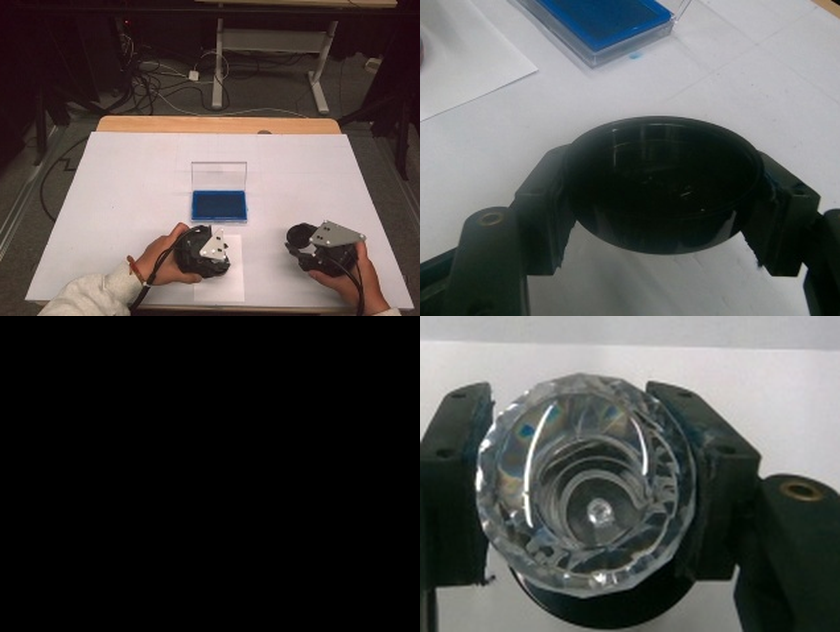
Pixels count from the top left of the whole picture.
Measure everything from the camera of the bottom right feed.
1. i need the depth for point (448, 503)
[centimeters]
7.7
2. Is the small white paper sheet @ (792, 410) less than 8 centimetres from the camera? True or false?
false
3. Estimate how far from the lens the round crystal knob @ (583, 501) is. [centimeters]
8.7
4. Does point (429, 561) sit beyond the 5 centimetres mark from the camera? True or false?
true
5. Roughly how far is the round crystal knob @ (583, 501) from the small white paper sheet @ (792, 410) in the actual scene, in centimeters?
8.0
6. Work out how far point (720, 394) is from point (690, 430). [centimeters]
5.2
